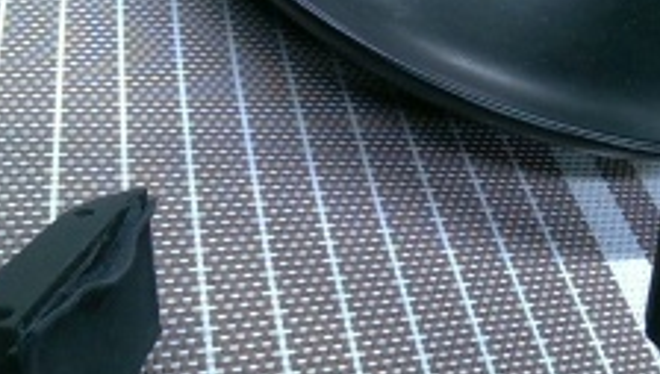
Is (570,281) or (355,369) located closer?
(355,369)

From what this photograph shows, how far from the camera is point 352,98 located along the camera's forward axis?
15.6cm

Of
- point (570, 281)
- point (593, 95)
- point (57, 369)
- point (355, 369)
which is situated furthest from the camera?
point (593, 95)

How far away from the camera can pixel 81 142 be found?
0.131 meters

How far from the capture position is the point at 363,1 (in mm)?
169

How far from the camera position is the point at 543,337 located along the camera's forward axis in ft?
0.416

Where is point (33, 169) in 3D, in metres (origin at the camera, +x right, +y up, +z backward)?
(-0.057, 0.003, -0.125)

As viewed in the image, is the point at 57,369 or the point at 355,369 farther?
the point at 355,369

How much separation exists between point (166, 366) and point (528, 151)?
3.95 inches

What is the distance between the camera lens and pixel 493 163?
0.153 m

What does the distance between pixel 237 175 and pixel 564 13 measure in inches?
4.49

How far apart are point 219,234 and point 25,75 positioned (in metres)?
0.057

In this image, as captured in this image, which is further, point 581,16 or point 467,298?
point 581,16

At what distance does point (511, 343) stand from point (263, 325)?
0.160 ft

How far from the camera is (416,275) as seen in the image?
129 millimetres

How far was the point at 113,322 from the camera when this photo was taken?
3.04 inches

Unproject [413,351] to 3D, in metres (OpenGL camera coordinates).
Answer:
(0.016, -0.031, -0.119)

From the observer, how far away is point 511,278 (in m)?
0.134

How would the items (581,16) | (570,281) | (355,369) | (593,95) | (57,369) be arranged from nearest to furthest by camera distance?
1. (57,369)
2. (355,369)
3. (570,281)
4. (593,95)
5. (581,16)

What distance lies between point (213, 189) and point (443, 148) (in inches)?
2.20

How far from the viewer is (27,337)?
0.061m

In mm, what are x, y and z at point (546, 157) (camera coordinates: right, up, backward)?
(54, 7, -159)

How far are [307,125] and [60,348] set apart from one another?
0.090 m
